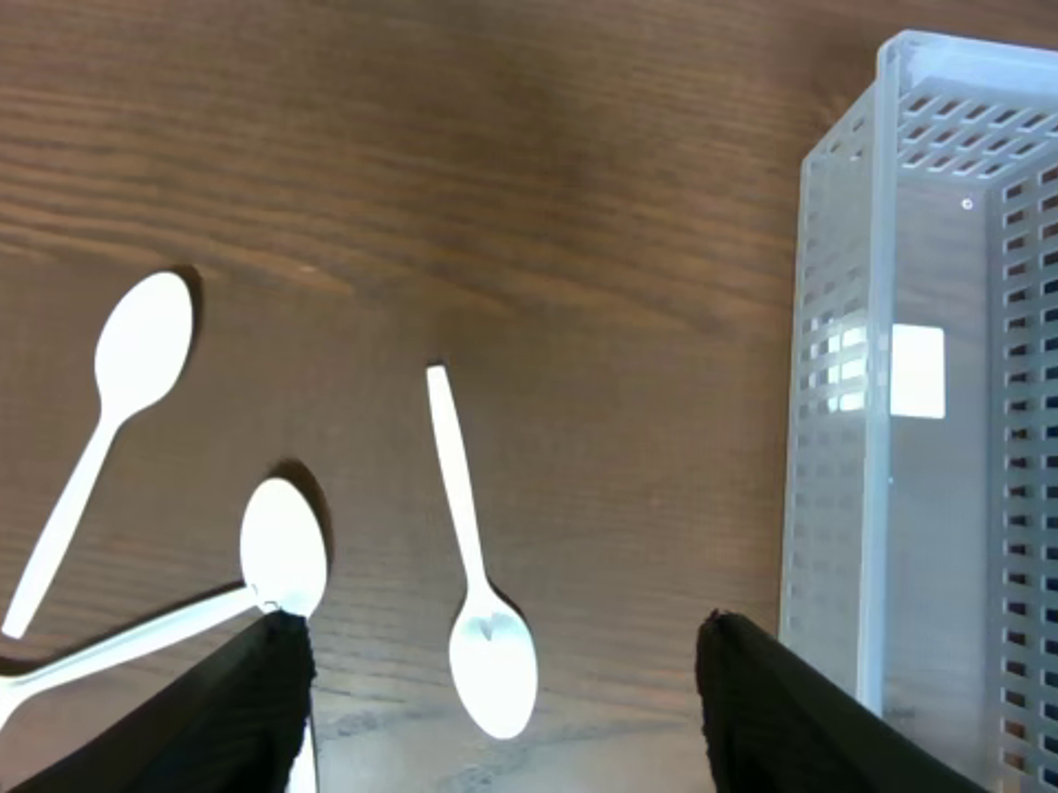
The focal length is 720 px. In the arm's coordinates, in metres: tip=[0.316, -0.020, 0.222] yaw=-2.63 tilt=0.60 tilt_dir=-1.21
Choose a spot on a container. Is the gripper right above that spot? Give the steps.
Container: pixel (988, 606)
Spot straight below the gripper: (439, 542)
Error right in the image: about 0.264 m
Error up in the image: about -0.029 m
Image right, in the arm's axes = (cos(yaw), sin(yaw)) = (cos(-2.63), sin(-2.63)) = (-0.872, -0.490)
Image up, in the arm's axes = (-sin(yaw), cos(yaw)) = (0.490, -0.872)
Move = error right * image right + error up * image up = 0.264 * (-0.872, -0.490) + (-0.029) * (0.490, -0.872) = (-0.244, -0.104) m
Goal = tip + move = (0.316, -0.020) + (-0.244, -0.104) = (0.072, -0.124) m
Distance to move = sqrt((-0.244)^2 + (-0.104)^2) = 0.265 m
Lined up (within 0.02 m)? 0.265 >= 0.02, so no
